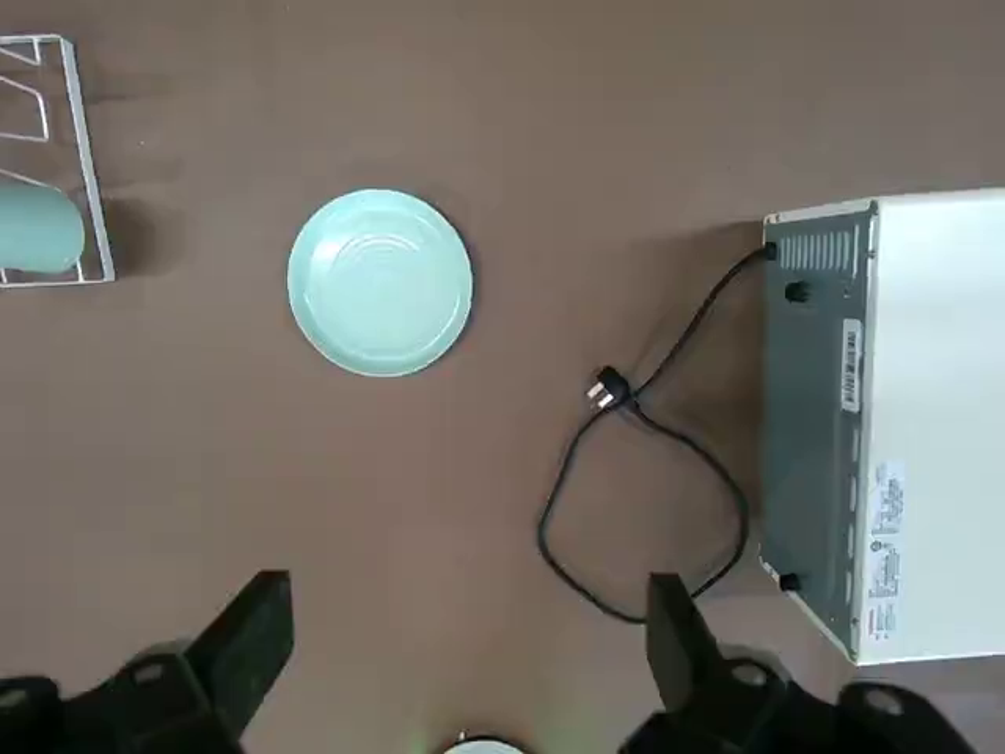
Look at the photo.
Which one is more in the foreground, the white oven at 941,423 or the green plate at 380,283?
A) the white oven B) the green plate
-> A) the white oven
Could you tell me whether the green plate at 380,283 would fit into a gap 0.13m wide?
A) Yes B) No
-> B) No
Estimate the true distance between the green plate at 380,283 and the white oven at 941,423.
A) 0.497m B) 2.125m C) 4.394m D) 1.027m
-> A) 0.497m
